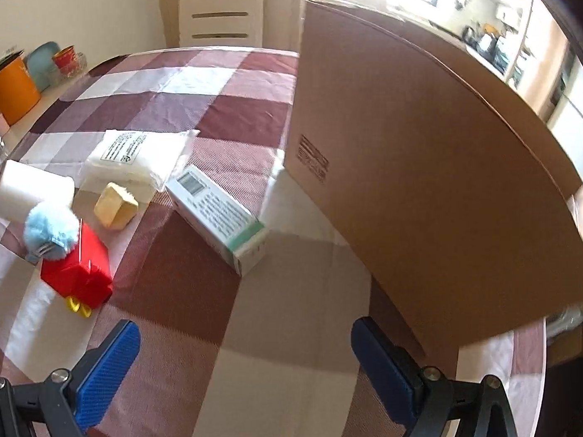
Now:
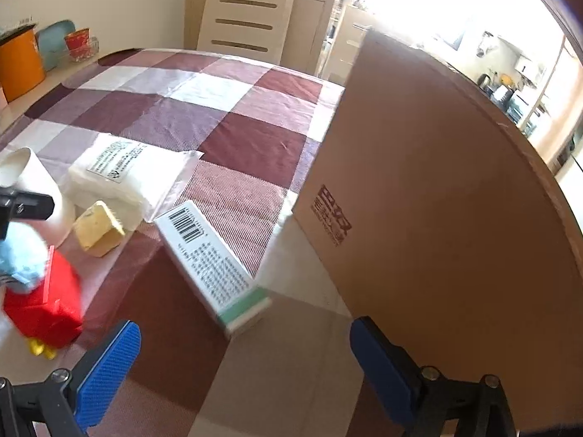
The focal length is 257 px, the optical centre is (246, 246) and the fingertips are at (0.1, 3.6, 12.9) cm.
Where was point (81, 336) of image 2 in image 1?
[112, 296]
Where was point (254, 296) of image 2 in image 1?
[254, 227]
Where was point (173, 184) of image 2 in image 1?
[177, 159]
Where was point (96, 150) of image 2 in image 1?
[106, 143]
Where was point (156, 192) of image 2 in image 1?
[164, 167]
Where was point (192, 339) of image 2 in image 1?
[208, 279]
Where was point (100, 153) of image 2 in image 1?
[111, 145]
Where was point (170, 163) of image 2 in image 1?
[172, 142]
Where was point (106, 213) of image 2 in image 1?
[116, 191]
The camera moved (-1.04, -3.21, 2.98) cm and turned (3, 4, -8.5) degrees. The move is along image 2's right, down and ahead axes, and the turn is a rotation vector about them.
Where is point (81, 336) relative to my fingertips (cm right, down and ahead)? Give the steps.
In image 1: (112, 296)
Lens distortion: too large to triangulate
Depth: about 14.9 cm
Right of the camera: about -11.9 cm
Down from the camera: about 6.5 cm
Offset = (right, down, depth) - fingertips = (-11.9, 6.5, 14.9) - (0.1, 3.6, 12.9) = (-12.0, 2.9, 2.0) cm
Between the fingers? no
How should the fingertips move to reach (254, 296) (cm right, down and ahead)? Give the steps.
In image 1: (254, 227)
Lens distortion: small
Corrected for the turn = (254, 227) rotated by (-3, -4, 8.5) degrees = (238, 241)
Disparity in y = 241 - 296 = -55 px
Pixels from centre = 241 - 246 = -5 px
Depth = (focal length * move down - pixels from centre * move ahead) / disparity = (257 * (-3.21) - (-5) * 2.98) / (-55) = (-824.97 - (-14.9)) / (-55) = -810.07 / (-55) = 14.7 cm
Right of the camera = (x - centre x) * depth / focal length = (254 - 246) * 14.7 / 257 = 0.5 cm
Down from the camera = (y - centre y) * depth / focal length = (296 - 246) * 14.7 / 257 = 2.9 cm
Offset = (right, down, depth) - fingertips = (0.5, 2.9, 14.7) - (0.1, 3.6, 12.9) = (0.4, -0.7, 1.8) cm
Between the fingers? no
